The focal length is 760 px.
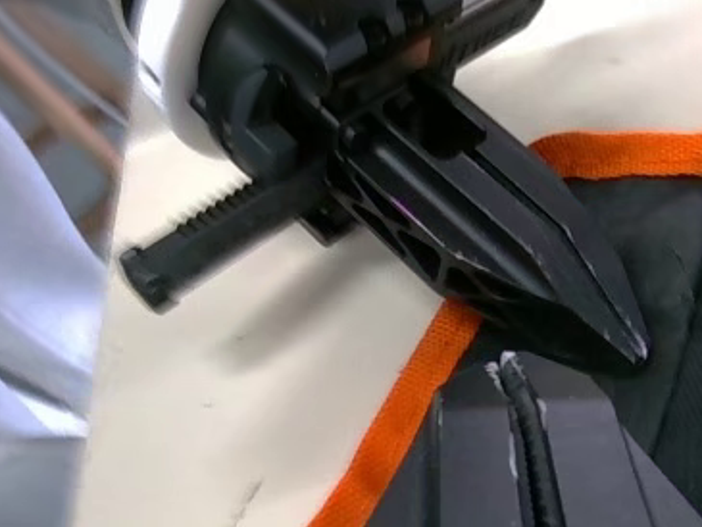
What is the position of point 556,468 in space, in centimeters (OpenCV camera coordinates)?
(1.9, 1.9, 6.5)

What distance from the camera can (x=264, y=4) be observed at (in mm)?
151

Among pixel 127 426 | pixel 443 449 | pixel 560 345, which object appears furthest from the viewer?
pixel 127 426

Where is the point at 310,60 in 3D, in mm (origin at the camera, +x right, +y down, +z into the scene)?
(-7, -38, 148)

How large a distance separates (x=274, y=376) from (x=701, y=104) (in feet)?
0.378

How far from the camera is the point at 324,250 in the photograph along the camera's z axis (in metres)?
0.188

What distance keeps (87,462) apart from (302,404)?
0.189ft

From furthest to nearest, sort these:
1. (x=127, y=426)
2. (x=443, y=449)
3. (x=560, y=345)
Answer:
(x=127, y=426), (x=560, y=345), (x=443, y=449)

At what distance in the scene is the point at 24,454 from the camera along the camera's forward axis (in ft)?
1.155

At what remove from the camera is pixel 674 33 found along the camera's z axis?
0.186 m

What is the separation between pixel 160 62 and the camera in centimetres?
16.1

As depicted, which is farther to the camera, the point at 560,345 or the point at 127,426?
the point at 127,426

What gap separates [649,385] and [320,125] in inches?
3.24

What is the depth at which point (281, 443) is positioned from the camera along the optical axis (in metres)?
0.160

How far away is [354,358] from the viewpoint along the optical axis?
163 mm

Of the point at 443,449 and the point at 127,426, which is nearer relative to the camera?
the point at 443,449

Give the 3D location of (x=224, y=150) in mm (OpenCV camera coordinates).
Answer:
(-27, -24, 169)

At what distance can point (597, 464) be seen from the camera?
0.066 meters

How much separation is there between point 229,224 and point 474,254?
5.2cm

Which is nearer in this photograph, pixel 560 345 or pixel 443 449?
pixel 443 449

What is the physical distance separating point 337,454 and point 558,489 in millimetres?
93

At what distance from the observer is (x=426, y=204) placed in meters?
0.151
